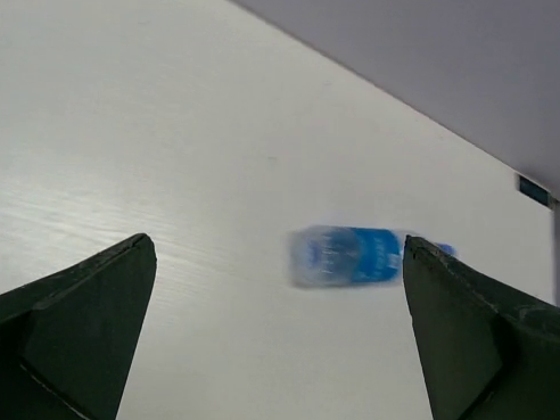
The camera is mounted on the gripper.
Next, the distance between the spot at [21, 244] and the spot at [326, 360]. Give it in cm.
About 32.5 cm
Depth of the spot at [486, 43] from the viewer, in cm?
About 50.5 cm
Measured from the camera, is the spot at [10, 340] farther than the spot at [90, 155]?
No
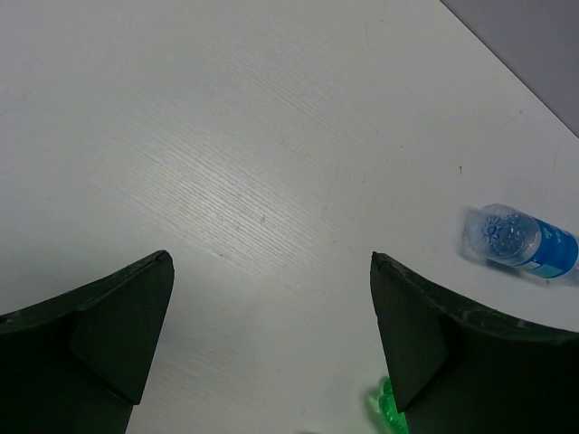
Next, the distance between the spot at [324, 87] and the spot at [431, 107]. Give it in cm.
About 14.2 cm
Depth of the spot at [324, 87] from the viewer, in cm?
About 37.1 cm
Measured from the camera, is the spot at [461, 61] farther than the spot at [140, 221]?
Yes
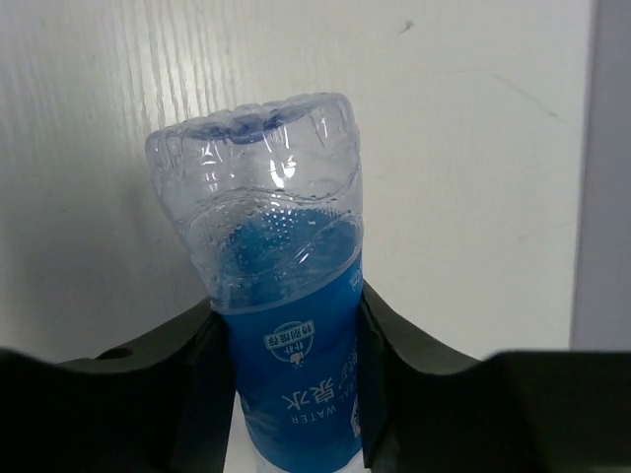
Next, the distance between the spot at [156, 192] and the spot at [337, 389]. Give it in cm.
About 11.4 cm
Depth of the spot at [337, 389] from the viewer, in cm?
About 11.9 cm
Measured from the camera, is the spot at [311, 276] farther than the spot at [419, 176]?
No
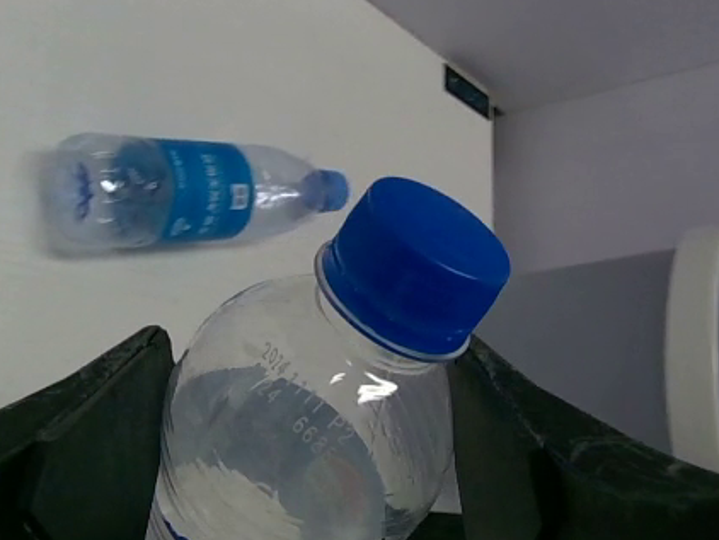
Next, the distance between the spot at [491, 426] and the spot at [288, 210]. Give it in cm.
About 36.3 cm
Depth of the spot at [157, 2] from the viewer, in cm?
About 44.4 cm
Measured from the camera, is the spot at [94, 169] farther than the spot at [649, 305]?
No
